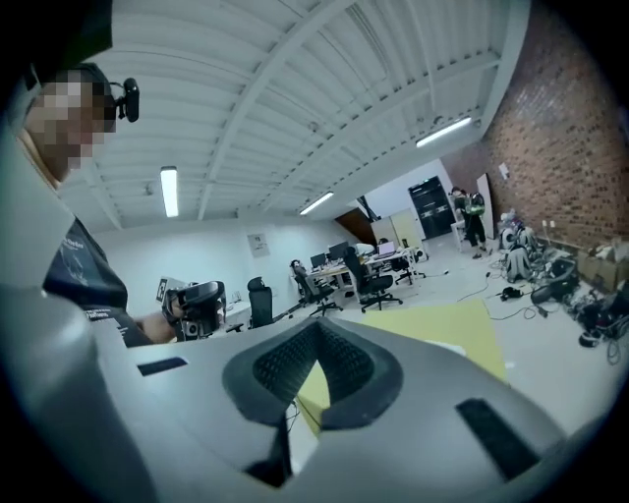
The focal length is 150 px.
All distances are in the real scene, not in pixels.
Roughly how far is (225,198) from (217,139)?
65.26 inches

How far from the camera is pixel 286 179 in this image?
3015 millimetres

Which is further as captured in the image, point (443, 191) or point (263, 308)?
point (443, 191)

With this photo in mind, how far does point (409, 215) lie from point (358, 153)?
12.440 ft

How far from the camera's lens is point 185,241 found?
2541 millimetres

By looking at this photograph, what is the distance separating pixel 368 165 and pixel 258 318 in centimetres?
401.8

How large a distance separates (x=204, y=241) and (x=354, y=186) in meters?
4.229

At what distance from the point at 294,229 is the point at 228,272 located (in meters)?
2.373

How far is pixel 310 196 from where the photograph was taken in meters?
4.318

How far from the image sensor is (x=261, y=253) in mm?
3653

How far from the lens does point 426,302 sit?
1.839m

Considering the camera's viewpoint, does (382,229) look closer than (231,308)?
No

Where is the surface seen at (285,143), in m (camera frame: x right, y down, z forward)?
(-0.501, -1.640, 2.048)

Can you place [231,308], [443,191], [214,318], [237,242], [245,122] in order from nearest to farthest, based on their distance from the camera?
[214,318], [245,122], [231,308], [237,242], [443,191]

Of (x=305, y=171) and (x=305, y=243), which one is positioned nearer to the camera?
(x=305, y=171)

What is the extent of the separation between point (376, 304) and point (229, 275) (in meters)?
3.118

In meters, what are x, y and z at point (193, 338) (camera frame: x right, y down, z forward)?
(-0.243, 0.179, 0.212)

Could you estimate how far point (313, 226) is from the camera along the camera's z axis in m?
5.310

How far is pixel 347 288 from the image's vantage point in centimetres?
415.3

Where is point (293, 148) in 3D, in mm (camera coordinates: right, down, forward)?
(-402, -1667, 2226)

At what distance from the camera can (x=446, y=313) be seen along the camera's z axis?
498 millimetres

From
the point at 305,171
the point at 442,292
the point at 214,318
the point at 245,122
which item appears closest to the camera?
the point at 214,318

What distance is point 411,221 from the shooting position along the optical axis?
207.87 inches
